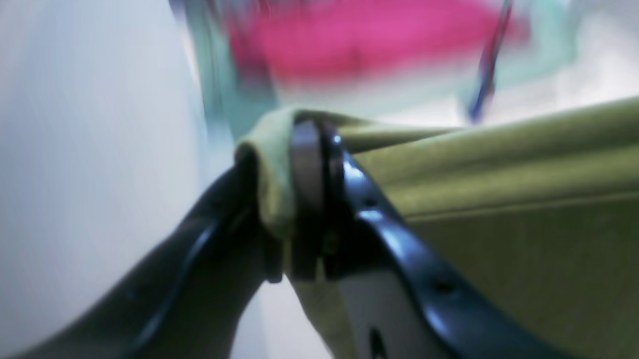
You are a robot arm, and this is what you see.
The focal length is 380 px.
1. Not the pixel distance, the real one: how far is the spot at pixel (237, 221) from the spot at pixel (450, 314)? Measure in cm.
4.7
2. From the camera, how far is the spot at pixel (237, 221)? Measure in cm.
8.3
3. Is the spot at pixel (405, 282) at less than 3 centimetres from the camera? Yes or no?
no
